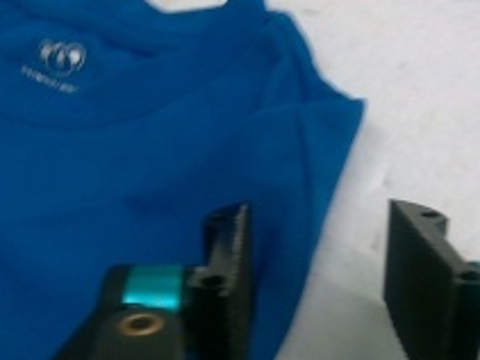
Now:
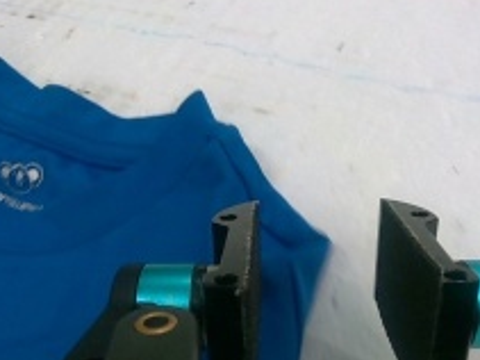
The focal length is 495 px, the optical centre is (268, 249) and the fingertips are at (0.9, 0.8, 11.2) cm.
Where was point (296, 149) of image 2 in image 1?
[347, 46]
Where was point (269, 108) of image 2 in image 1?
[319, 9]
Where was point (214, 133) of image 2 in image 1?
[271, 17]
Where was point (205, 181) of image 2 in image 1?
[257, 65]
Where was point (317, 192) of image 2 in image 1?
[367, 85]
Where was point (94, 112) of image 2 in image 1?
[137, 3]
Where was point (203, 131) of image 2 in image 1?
[257, 18]
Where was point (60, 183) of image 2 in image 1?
[103, 65]
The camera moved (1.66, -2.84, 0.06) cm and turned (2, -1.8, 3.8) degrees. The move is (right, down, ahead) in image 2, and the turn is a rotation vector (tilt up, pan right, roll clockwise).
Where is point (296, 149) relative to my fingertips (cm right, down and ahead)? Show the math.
In image 1: (347, 46)
Lens distortion: small
With the camera's turn undone = (347, 46) rotated by (-2, 1.8, -3.8) degrees = (349, 60)
Shift in y = 60 - 149 = -89 px
Pixels from centre = 60 - 249 = -189 px
Depth = (focal length * move down - pixels from centre * move ahead) / shift = (495 * (-2.84) - (-189) * 0.06) / (-89) = (-1405.8 - (-11.34)) / (-89) = -1394.46 / (-89) = 15.7 cm
Right of the camera = (x - centre x) * depth / focal length = (296 - 268) * 15.7 / 495 = 0.9 cm
Down from the camera = (y - centre y) * depth / focal length = (149 - 249) * 15.7 / 495 = -3.2 cm
From the fingertips = (right, down, depth) - fingertips = (0.9, -3.2, 15.7) - (0.9, 0.8, 11.2) = (0.0, -4.0, 4.5) cm
Between the fingers? no
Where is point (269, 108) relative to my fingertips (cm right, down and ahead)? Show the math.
In image 1: (319, 9)
Lens distortion: small
With the camera's turn undone = (319, 9) rotated by (-2, 1.8, -3.8) degrees = (319, 26)
Shift in y = 26 - 108 = -82 px
Pixels from centre = 26 - 249 = -223 px
Depth = (focal length * move down - pixels from centre * move ahead) / shift = (495 * (-2.84) - (-223) * 0.06) / (-82) = (-1405.8 - (-13.38)) / (-82) = -1392.42 / (-82) = 17.0 cm
Right of the camera = (x - centre x) * depth / focal length = (269 - 268) * 17.0 / 495 = 0.0 cm
Down from the camera = (y - centre y) * depth / focal length = (108 - 249) * 17.0 / 495 = -4.8 cm
From the fingertips = (right, down, depth) - fingertips = (0.0, -4.8, 17.0) - (0.9, 0.8, 11.2) = (-0.9, -5.6, 5.8) cm
Between the fingers? no
